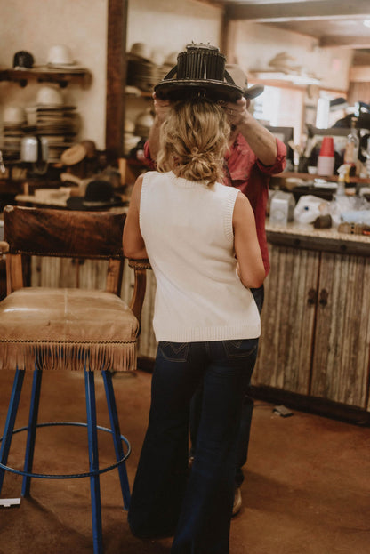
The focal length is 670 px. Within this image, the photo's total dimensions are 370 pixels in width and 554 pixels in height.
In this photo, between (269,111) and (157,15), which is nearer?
(157,15)

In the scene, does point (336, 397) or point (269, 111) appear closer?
point (336, 397)

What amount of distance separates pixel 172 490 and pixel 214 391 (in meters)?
0.44

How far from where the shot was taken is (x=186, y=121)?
1.78 m

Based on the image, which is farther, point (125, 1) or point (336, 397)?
point (125, 1)

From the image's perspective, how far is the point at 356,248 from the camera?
3.34 meters

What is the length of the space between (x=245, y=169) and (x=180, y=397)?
0.91 m

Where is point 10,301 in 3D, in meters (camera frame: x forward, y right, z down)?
(2.15, -0.56, 0.08)

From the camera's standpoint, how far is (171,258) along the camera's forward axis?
1.87 metres

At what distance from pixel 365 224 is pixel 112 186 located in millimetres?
1677

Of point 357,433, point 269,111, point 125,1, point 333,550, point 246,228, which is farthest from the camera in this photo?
point 269,111

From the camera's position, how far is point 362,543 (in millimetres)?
2387

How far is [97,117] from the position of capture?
15.8 ft

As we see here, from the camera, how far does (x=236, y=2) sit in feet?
18.9

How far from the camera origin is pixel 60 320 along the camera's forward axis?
2.03m

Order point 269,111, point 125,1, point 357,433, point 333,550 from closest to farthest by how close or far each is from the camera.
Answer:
1. point 333,550
2. point 357,433
3. point 125,1
4. point 269,111

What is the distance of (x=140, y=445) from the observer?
121 inches

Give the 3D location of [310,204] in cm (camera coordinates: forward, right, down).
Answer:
(380, 72, -41)

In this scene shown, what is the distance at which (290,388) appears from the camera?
3598 mm

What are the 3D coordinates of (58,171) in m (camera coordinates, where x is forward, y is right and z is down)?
(4.86, -0.92, -0.77)

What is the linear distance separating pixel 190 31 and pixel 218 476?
4.50 metres

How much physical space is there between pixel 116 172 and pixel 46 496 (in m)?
2.43

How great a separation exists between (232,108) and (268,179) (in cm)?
47
